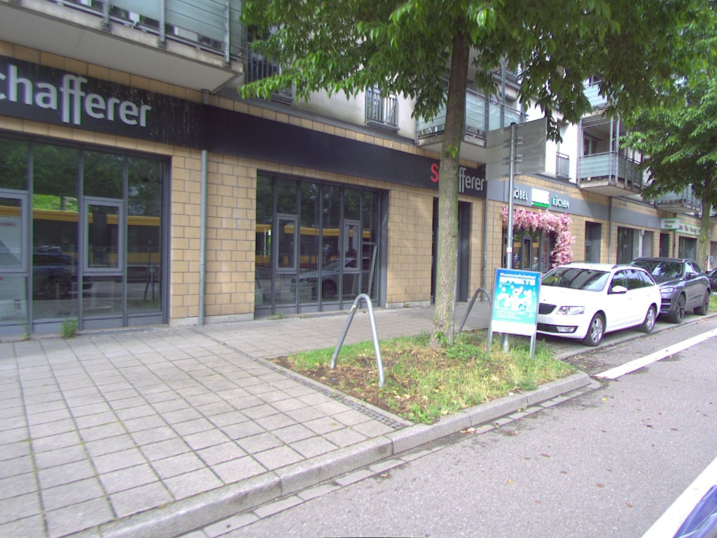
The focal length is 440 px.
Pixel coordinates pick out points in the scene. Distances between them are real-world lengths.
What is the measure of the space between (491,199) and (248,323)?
29.3 feet

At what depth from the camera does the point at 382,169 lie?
10.8 meters

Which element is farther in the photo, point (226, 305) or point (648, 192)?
point (648, 192)

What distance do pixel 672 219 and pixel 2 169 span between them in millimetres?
29620

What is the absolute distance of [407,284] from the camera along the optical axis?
11.8 metres

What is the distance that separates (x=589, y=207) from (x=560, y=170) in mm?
2455

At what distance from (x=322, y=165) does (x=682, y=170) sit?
51.0 feet

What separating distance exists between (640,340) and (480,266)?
5507 millimetres

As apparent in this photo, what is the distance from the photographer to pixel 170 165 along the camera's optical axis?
8.11 metres

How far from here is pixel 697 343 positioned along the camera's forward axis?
848 cm

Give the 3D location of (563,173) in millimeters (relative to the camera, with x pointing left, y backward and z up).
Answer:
(-8193, -17519, 3688)

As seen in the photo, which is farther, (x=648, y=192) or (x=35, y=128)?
(x=648, y=192)

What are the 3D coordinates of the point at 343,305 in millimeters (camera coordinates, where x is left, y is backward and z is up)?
(363, -10997, -855)

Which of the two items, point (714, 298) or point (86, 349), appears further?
point (714, 298)

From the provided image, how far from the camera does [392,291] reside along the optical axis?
37.5 feet

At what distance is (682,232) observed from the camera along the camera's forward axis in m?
26.0

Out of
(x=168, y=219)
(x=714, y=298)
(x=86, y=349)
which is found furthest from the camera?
(x=714, y=298)

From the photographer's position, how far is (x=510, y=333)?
6496 mm

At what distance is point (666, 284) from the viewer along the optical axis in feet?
36.5

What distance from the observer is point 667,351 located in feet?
25.3

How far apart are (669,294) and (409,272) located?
6.53 meters

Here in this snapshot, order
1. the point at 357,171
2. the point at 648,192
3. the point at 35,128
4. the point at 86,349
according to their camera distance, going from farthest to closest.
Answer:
1. the point at 648,192
2. the point at 357,171
3. the point at 35,128
4. the point at 86,349

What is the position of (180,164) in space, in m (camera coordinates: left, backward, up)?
(3.20, -8.09, 1.81)
